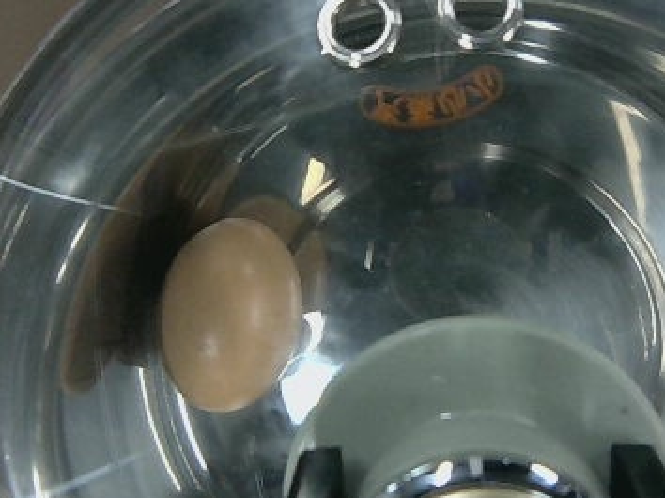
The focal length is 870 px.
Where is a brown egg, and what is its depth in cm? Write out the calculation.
Location: (231, 288)
Endpoints: (231, 218), (231, 410)
Apparent size = 410 - 218 = 192 px
True size ~ 5.7 cm
Depth = focal length * true size / apparent size = 870 * 5.7 / 192 = 25.8 cm
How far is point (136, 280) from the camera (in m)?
0.238
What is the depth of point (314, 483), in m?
0.135
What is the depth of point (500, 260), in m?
0.284
